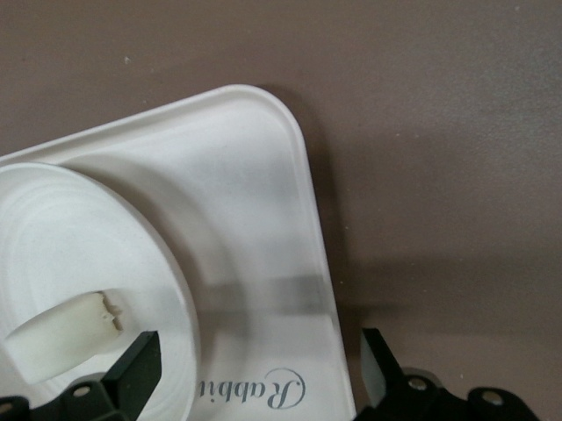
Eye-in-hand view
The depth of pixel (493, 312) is 160mm.
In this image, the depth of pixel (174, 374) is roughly 224mm.
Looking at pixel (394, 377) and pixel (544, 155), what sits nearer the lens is pixel (394, 377).
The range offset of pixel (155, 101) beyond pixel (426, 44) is 45mm.
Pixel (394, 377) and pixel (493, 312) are 80mm apart.
